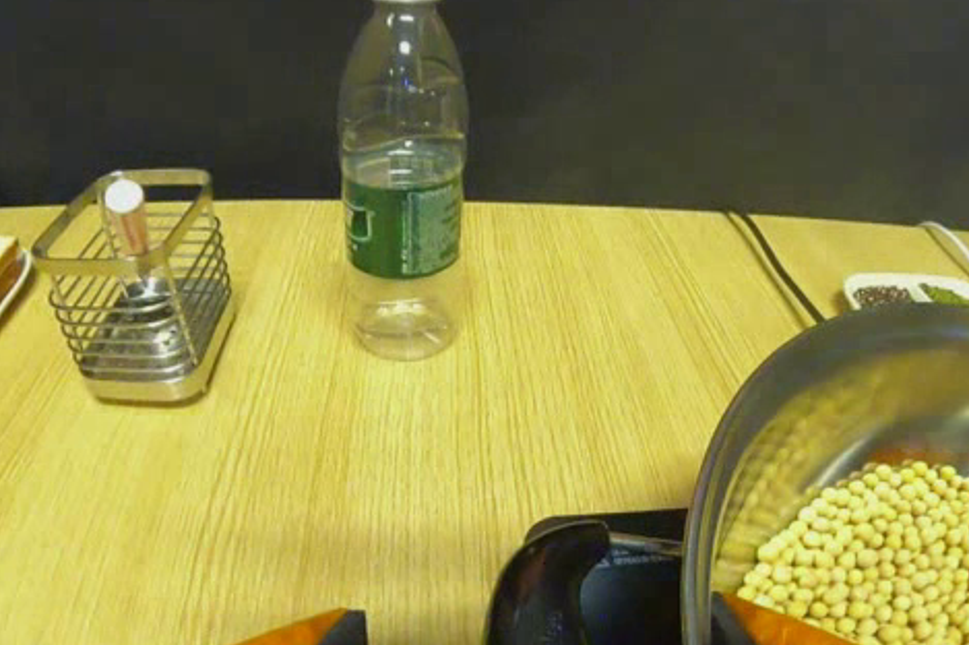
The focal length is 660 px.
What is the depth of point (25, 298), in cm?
38.4
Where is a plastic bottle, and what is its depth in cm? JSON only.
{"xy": [405, 79], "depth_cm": 28.5}
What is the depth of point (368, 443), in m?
0.31
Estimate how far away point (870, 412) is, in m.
0.22
